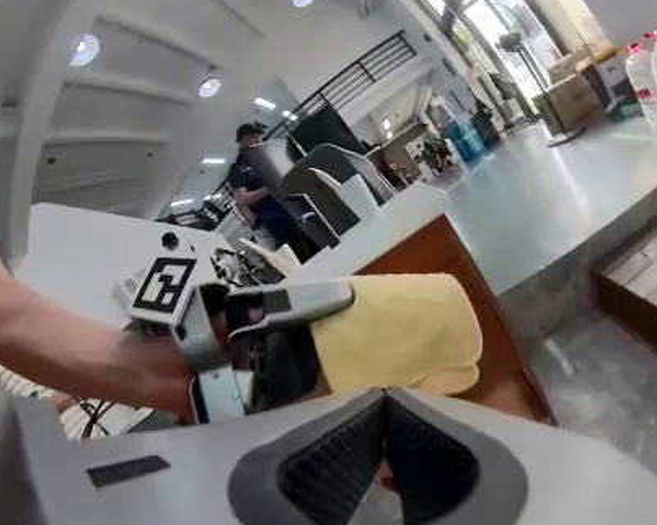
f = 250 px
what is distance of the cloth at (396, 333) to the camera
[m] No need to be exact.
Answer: 0.20 m
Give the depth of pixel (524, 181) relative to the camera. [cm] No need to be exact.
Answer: 138 cm
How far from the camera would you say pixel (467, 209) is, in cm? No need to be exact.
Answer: 177 cm
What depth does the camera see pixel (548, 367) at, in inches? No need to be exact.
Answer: 24 in
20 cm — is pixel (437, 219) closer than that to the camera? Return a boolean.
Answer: false
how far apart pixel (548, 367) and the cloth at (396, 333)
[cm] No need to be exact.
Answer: 87 cm
